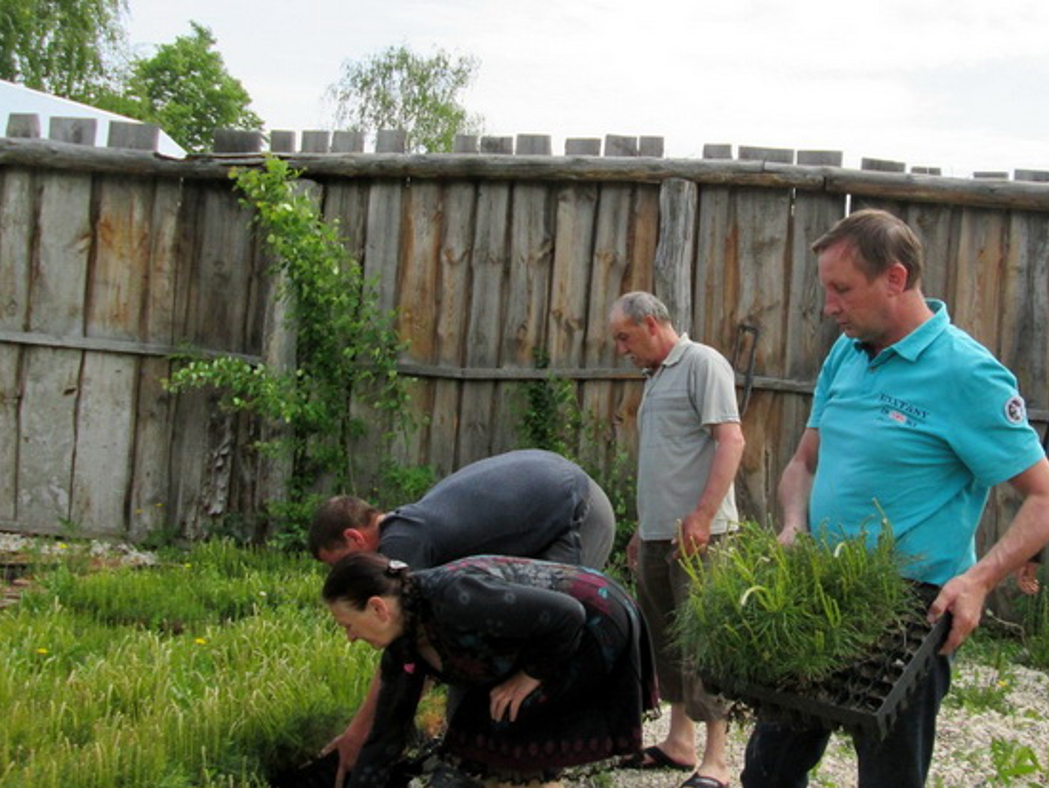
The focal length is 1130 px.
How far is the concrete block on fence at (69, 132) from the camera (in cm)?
715.2
